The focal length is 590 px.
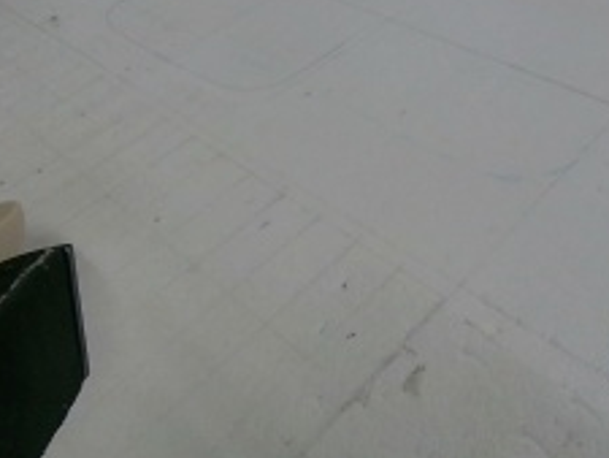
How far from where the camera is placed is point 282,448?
166 mm

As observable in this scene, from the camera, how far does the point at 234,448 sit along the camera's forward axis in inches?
6.57

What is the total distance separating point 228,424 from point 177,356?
0.099 feet

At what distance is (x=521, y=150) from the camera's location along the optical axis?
0.24 m

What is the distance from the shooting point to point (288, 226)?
0.22m

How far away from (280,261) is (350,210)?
35mm

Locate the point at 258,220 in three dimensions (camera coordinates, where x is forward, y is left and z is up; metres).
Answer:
(0.226, 0.018, 0.003)

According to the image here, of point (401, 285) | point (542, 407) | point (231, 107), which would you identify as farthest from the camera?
point (231, 107)

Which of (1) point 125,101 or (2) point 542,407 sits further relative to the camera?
(1) point 125,101

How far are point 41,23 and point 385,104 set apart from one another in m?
0.22

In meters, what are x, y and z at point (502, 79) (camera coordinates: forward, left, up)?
(0.274, -0.090, 0.068)

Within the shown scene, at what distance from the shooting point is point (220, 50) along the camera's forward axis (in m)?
0.31

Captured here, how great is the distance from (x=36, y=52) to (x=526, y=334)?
293mm

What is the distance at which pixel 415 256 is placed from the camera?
0.685ft

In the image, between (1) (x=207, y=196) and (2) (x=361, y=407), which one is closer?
(2) (x=361, y=407)

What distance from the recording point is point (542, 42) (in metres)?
0.29

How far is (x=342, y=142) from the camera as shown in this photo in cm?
25.3

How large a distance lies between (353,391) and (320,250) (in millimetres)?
57

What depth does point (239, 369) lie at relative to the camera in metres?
0.18

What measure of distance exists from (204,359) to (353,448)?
0.06 metres

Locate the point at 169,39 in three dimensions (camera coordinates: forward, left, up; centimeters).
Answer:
(32.5, 7.5, 10.5)

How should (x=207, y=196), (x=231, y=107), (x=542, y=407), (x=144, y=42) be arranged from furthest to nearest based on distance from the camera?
(x=144, y=42)
(x=231, y=107)
(x=207, y=196)
(x=542, y=407)

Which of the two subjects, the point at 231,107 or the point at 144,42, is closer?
the point at 231,107
